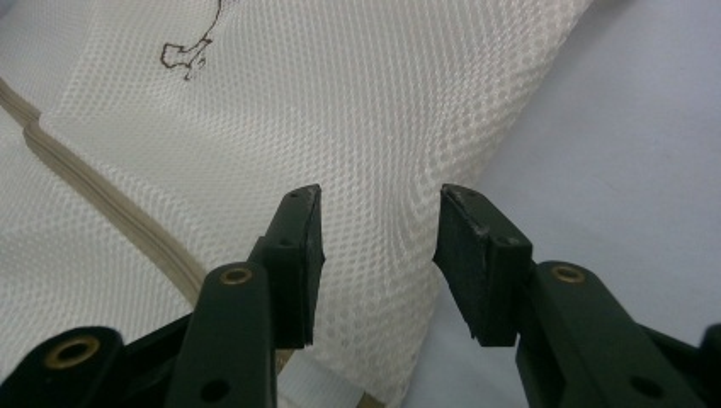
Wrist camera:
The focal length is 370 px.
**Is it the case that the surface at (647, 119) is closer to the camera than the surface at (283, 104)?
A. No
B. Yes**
B.

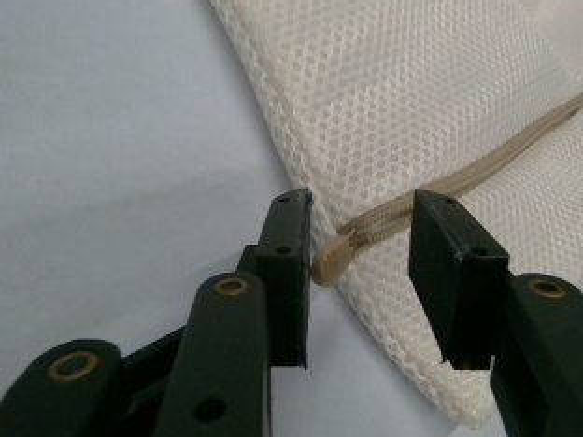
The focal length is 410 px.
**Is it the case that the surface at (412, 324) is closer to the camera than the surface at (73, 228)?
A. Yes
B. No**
B.

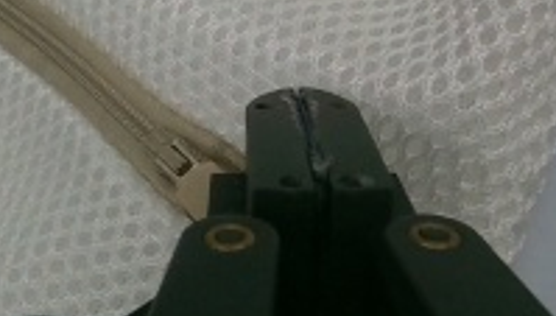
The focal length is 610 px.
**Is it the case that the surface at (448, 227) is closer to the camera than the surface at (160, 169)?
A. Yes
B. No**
A.

